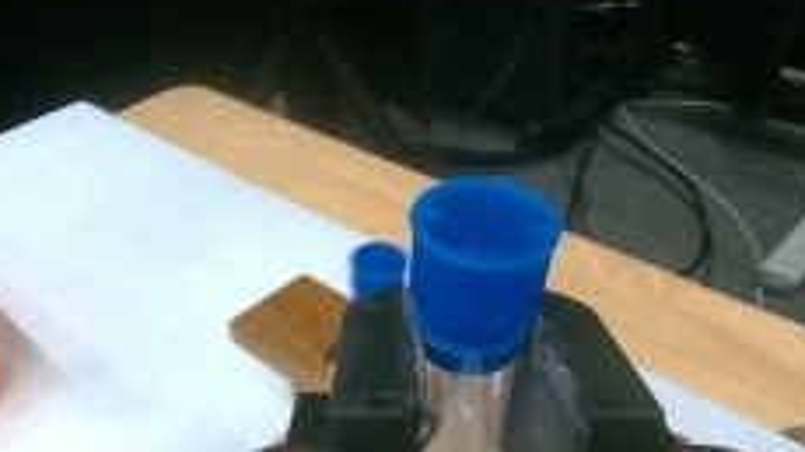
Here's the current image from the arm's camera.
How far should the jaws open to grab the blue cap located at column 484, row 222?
12 millimeters
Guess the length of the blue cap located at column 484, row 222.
19 millimeters
